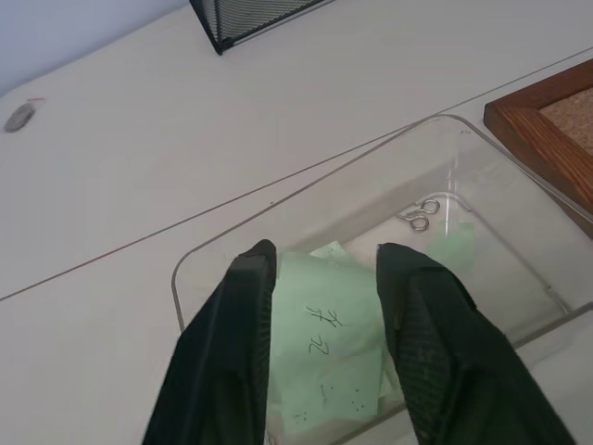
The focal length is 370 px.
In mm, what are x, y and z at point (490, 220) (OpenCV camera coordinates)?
(98, -2, 185)

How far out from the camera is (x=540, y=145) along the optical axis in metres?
0.188

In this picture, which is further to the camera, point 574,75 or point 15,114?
point 15,114

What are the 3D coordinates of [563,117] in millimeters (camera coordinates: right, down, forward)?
(143, -58, 194)

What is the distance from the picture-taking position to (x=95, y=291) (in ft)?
0.833

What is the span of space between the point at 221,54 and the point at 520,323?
364 millimetres

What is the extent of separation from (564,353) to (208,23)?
0.378 meters

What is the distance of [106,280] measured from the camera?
25.6 cm

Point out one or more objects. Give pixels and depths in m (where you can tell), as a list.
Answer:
- clear box (177, 279)
- green note (324, 334): 0.162 m

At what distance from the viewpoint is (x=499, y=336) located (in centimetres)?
6.6

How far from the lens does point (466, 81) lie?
24.5 cm

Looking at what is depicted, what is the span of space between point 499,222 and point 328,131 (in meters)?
0.131

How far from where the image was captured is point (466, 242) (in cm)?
18.3

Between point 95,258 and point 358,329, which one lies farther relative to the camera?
point 95,258

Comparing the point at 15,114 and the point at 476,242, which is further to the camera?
the point at 15,114

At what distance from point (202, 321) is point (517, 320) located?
0.143 metres

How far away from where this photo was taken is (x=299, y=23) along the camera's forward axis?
1.204 feet

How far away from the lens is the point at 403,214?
202 millimetres
